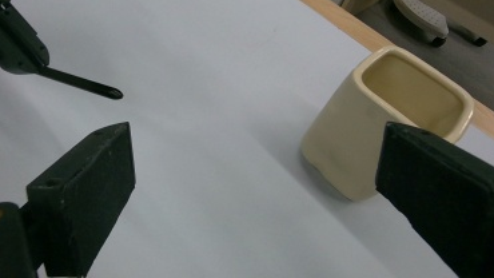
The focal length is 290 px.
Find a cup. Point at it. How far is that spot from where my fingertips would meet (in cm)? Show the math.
Where the fingertips would meet: pixel (252, 134), depth ≈ 11.2 cm
Cup: pixel (395, 90), depth ≈ 25.9 cm
Ahead = object depth - fingertip depth = 25.9 - 11.2 = 14.7 cm
Right of the fingertips ≈ 14.1 cm
Down from the fingertips ≈ -3.1 cm
Straight-line distance = sqrt(ahead^2 + right^2 + down^2) = sqrt(14.7^2 + 14.1^2 + (-3.1)^2) = 20.6 cm
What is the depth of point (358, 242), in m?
0.25
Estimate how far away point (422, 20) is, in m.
1.58
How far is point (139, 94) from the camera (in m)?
0.29
